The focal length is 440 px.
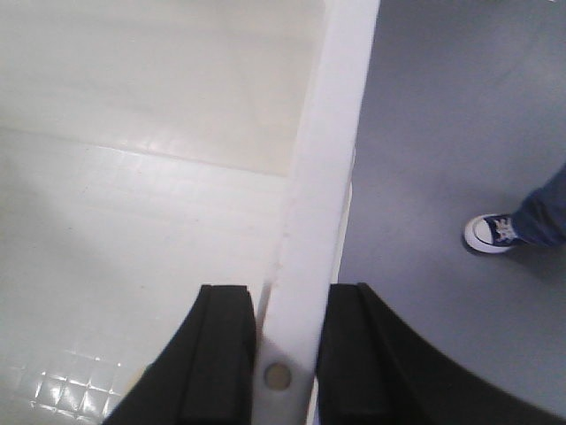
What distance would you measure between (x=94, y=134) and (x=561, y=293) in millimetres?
1004

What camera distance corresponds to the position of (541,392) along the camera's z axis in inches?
38.52

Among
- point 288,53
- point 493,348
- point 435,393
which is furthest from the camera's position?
point 493,348

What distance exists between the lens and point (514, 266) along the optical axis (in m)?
1.001

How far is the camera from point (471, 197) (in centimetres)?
103.0

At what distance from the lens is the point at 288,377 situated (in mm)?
97

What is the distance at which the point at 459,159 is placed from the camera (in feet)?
3.424

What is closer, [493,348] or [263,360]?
[263,360]

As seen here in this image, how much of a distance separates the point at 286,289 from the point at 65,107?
0.285 meters

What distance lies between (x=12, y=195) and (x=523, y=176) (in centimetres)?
104.0

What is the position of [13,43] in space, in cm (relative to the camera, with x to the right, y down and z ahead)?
(-16.1, -9.3, 26.4)

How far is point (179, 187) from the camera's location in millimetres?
352

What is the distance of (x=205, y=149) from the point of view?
33.0 cm

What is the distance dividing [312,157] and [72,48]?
20.7 cm

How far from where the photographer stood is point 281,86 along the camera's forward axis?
24.6cm

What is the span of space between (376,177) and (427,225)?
0.165 m

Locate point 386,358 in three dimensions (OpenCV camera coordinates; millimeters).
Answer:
(19, 30, 81)

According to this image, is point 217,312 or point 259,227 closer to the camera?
point 217,312

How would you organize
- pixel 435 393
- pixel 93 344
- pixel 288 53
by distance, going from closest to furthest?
pixel 435 393 → pixel 288 53 → pixel 93 344

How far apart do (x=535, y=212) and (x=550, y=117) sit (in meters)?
0.256

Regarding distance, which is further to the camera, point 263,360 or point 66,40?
point 66,40

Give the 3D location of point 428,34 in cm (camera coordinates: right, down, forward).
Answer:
(39.2, -44.1, 118.5)

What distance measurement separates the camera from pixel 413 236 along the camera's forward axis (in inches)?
40.20
